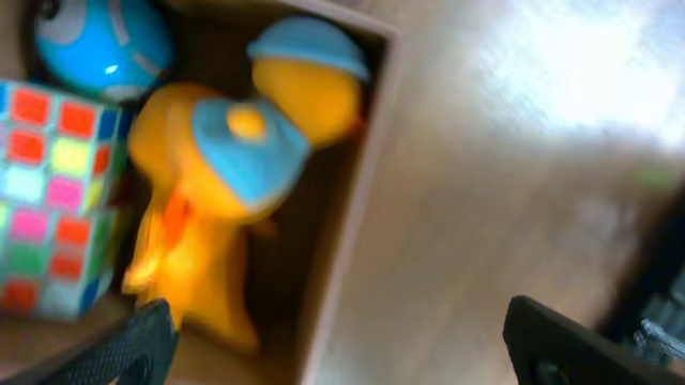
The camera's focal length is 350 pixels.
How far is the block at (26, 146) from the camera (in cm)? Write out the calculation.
True size ≈ 1.5 cm
Opposite edges: (24, 162), (30, 131)
Size in pixels = √((30 − 24)² + (162 − 131)²) = 32 px
Depth = focal length × true size / size in pixels = 350 × 1.5 / 32 = 16.4 cm
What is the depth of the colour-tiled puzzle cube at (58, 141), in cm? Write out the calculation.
True size ≈ 5.7 cm
Opposite edges: (47, 206), (67, 94)
Size in pixels = √((67 − 47)² + (206 − 94)²) = 114 px
Depth = focal length × true size / size in pixels = 350 × 5.7 / 114 = 17.5 cm
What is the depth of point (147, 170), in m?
0.181
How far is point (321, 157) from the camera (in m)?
0.242
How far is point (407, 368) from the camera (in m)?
0.293
